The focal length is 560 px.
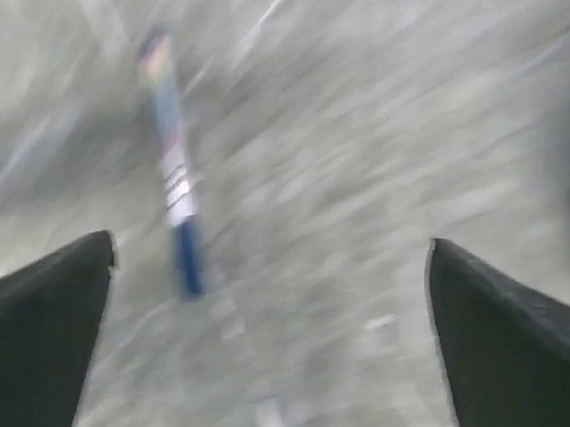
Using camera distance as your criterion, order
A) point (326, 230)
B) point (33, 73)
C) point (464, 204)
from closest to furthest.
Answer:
1. point (33, 73)
2. point (326, 230)
3. point (464, 204)

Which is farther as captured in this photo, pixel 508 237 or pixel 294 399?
pixel 508 237

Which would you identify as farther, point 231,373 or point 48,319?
point 231,373

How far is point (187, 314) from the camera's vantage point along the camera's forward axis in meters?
0.30

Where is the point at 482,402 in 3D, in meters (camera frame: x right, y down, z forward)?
(0.040, 0.038, 0.114)

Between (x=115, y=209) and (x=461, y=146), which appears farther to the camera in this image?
(x=461, y=146)

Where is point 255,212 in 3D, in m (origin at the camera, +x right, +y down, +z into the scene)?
(-0.017, -0.001, 0.324)

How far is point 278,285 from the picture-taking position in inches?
12.79

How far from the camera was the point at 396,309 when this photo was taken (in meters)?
0.35

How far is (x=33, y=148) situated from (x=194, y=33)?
0.11m

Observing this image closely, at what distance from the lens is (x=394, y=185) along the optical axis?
363 millimetres

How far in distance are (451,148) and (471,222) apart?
53 millimetres

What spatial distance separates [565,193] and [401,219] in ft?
0.50

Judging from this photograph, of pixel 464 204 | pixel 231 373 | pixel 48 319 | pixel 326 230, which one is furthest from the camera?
pixel 464 204

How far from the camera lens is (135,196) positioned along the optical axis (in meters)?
0.30

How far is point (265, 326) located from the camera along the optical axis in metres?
0.32

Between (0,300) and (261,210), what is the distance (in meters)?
0.23

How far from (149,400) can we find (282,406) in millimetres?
75

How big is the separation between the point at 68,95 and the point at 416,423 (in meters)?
0.28

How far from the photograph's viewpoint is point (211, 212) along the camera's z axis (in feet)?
1.03

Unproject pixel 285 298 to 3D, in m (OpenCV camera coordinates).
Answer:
(0.001, 0.049, 0.325)

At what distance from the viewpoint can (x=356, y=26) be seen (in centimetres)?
36.5

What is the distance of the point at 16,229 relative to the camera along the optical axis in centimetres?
27.5
